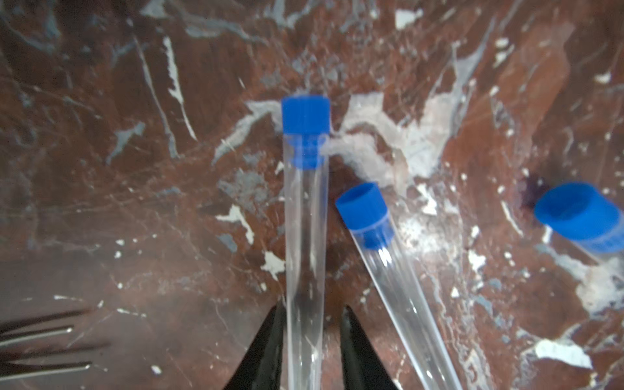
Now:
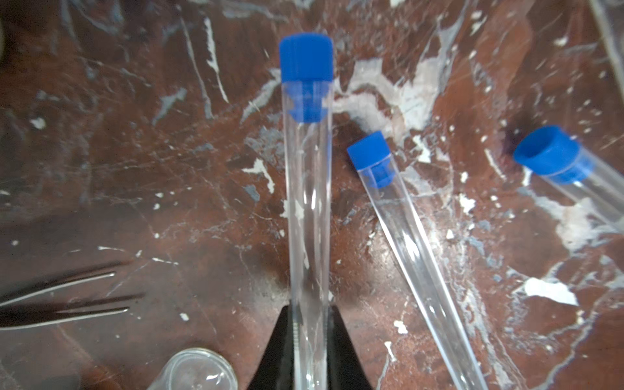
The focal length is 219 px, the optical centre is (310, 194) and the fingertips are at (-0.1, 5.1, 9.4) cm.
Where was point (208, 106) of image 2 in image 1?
[173, 143]
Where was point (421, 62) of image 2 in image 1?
[431, 98]
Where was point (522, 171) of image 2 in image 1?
[542, 227]
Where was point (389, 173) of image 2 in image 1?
[386, 236]
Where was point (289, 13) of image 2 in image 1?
[269, 34]
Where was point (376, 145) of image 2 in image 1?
[372, 204]
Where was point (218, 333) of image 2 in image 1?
[194, 387]
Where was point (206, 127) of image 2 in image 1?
[171, 167]
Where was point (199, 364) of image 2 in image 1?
out of view
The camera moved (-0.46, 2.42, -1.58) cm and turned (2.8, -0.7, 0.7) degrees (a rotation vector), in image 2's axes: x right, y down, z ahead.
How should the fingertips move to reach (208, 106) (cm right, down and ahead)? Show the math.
In image 1: (173, 143)
Lens distortion: small
Without the rotation = (173, 143) rotated by (-2.8, 0.7, -0.7) degrees = (177, 156)
Disparity in y = 156 − 106 = 50 px
Pixels from centre = 156 − 194 = -38 px
Depth = (focal length × move down − pixels from centre × move ahead) ÷ disparity = (219 × 2.42 − (-38) × (-1.58)) ÷ 50 = (529.98 − 60.04) ÷ 50 = 469.94 ÷ 50 = 9.4 cm
Right of the camera ≈ -4.4 cm
Down from the camera ≈ -3.5 cm
From the fingertips = (right, down, depth) − fingertips = (-4.4, -3.5, 9.4) − (-0.1, 5.1, 9.4) = (-4.3, -8.6, 0.0) cm
Between the fingers? no
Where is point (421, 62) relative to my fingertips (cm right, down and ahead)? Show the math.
In image 1: (431, 98)
Lens distortion: small
Without the rotation = (431, 98) rotated by (-2.8, 0.7, -0.7) degrees = (431, 108)
Disparity in y = 108 − 62 = 46 px
Pixels from centre = 108 − 194 = -86 px
Depth = (focal length × move down − pixels from centre × move ahead) ÷ disparity = (219 × 2.42 − (-86) × (-1.58)) ÷ 46 = (529.98 − 135.88) ÷ 46 = 394.1 ÷ 46 = 8.6 cm
Right of the camera ≈ 4.4 cm
Down from the camera ≈ -4.8 cm
From the fingertips = (right, down, depth) − fingertips = (4.4, -4.8, 8.6) − (-0.1, 5.1, 9.4) = (4.5, -9.9, -0.8) cm
Between the fingers? no
